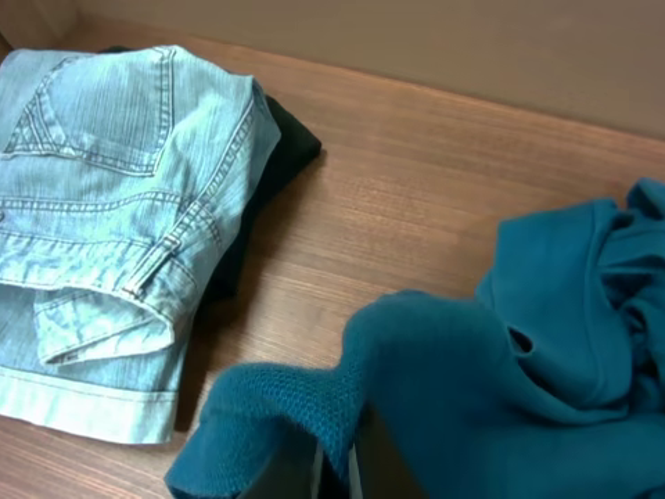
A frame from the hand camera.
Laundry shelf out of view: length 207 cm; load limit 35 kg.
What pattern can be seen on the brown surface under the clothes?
It has a streaky wood grain pattern.

how far the spot @ 299,395 from the point at 337,388
Reply in plain English.
7 millimeters

distance camera the spot @ 299,395
Reply in plain English.
Approximately 80 millimeters.

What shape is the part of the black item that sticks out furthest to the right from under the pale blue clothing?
A pointed corner

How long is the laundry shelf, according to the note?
207 cm

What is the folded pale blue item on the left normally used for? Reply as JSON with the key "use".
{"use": "wearing as clothing"}

Report the depth value at the point at 36,252. Reply in plain English.
Roughly 333 millimeters from the viewpoint.

